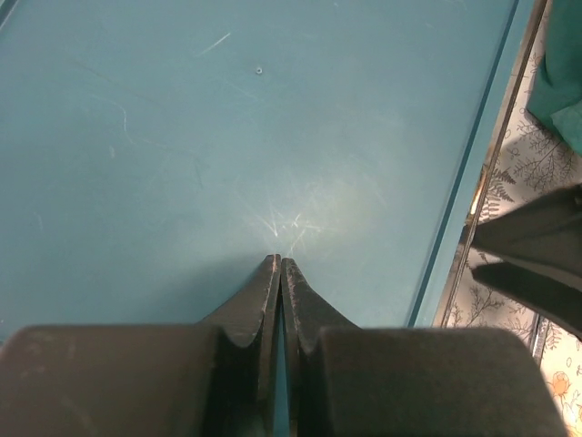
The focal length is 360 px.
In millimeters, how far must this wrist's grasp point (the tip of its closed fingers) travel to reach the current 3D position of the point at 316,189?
37

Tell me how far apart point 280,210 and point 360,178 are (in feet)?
0.128

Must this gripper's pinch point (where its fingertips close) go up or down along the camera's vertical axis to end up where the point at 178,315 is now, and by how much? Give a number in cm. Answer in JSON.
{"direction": "down", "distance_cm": 2.0}

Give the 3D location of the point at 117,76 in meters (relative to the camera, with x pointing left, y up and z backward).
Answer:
(0.074, 0.064, -0.157)

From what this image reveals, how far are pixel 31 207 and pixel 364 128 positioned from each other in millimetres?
147

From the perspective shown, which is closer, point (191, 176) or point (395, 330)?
point (395, 330)

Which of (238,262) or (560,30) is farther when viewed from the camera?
(560,30)

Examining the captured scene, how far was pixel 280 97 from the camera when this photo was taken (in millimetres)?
163

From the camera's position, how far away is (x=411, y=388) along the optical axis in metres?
0.030

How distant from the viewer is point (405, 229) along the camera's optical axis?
158 mm

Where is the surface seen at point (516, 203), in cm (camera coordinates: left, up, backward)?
(-22.5, 1.8, -34.0)

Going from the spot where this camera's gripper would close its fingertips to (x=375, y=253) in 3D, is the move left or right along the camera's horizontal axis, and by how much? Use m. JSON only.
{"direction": "right", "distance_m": 0.041}

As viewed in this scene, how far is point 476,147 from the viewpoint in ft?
0.545

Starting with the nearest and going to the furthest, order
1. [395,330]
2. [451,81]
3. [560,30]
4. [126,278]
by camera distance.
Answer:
[395,330] → [126,278] → [451,81] → [560,30]

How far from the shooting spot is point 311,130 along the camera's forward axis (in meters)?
0.162

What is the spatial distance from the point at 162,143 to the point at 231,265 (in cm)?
6.1

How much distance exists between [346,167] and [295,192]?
0.026 meters

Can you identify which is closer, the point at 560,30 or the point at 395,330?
the point at 395,330

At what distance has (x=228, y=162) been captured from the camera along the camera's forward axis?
0.156 metres

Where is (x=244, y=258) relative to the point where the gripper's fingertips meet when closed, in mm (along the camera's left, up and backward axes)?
(15, 3, -1)

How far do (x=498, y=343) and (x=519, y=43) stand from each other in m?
0.201

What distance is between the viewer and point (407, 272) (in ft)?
0.508

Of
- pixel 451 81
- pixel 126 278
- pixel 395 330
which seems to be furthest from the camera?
pixel 451 81

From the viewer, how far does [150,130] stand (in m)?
0.155

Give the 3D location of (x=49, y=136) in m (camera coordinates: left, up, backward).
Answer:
(0.100, 0.036, -0.150)

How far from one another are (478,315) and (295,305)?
0.293m

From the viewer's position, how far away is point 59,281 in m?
0.142
